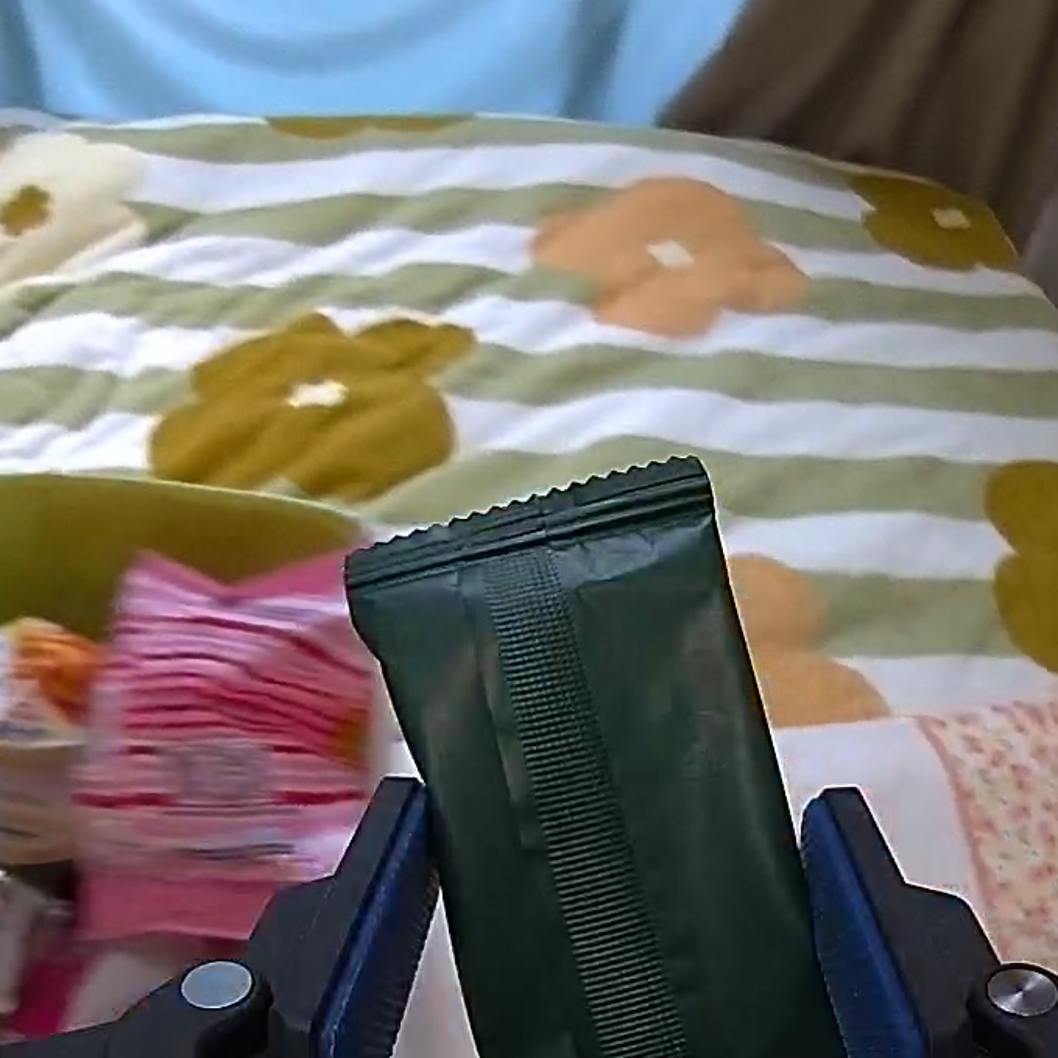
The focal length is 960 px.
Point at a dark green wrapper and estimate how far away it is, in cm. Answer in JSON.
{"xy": [608, 829], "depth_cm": 10.8}
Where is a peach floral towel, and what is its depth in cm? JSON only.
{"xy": [1029, 797], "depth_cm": 46.3}
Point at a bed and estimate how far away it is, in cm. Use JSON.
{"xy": [624, 345], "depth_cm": 94.6}
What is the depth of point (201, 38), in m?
1.18
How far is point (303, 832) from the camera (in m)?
0.24
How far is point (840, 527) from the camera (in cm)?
83.7
